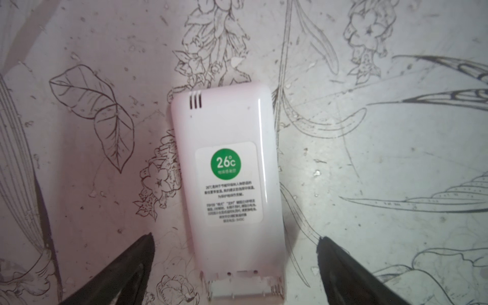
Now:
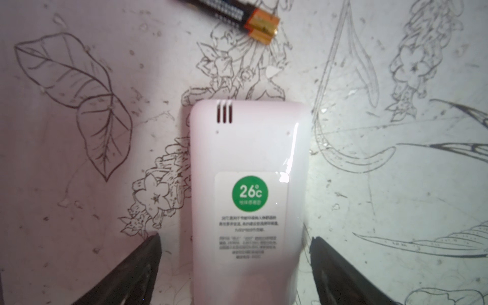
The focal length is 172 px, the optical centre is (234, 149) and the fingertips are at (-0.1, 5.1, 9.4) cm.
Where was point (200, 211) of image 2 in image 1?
[188, 184]
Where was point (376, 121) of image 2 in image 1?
[341, 86]
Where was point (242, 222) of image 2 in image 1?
[223, 189]
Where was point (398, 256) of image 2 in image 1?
[393, 216]
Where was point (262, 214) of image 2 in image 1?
[239, 180]
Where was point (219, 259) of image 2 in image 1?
[209, 224]
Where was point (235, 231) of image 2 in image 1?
[218, 198]
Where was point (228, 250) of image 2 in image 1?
[215, 215]
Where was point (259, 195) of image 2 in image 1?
[233, 164]
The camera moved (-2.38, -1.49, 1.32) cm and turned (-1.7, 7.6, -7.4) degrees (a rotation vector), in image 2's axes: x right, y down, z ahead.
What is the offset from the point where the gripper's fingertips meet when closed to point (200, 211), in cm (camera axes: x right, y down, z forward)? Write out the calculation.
Match in image 1: (188, 184)
Lens distortion: small
Without the rotation = (188, 184) rotated by (1.7, -7.6, 7.4) degrees = (159, 172)
Disparity in x = 159 - 200 = -41 px
Pixels from centre = 159 - 234 = -75 px
Depth = (focal length * move right - pixels from centre * move ahead) / disparity = (172 * (-2.38) - (-75) * 1.32) / (-41) = (-409.36 - (-99)) / (-41) = -310.36 / (-41) = 7.6 cm
Right of the camera = (x - centre x) * depth / focal length = (200 - 234) * 7.6 / 172 = -1.5 cm
Down from the camera = (y - centre y) * depth / focal length = (211 - 149) * 7.6 / 172 = 2.7 cm
Offset = (right, down, depth) - fingertips = (-1.5, 2.7, 7.6) - (-0.1, 5.1, 9.4) = (-1.4, -2.4, -1.8) cm
Between the fingers? no
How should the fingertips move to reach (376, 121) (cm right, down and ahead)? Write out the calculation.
Match in image 1: (341, 86)
Lens distortion: small
Without the rotation = (341, 86) rotated by (1.7, -7.6, 7.4) degrees = (319, 97)
Disparity in x = 319 - 376 = -57 px
Pixels from centre = 319 - 234 = 85 px
Depth = (focal length * move right - pixels from centre * move ahead) / disparity = (172 * (-2.38) - 85 * 1.32) / (-57) = (-409.36 - 112.2) / (-57) = -521.56 / (-57) = 9.2 cm
Right of the camera = (x - centre x) * depth / focal length = (376 - 234) * 9.2 / 172 = 7.6 cm
Down from the camera = (y - centre y) * depth / focal length = (121 - 149) * 9.2 / 172 = -1.5 cm
Offset = (right, down, depth) - fingertips = (7.6, -1.5, 9.2) - (-0.1, 5.1, 9.4) = (7.7, -6.6, -0.2) cm
Between the fingers? no
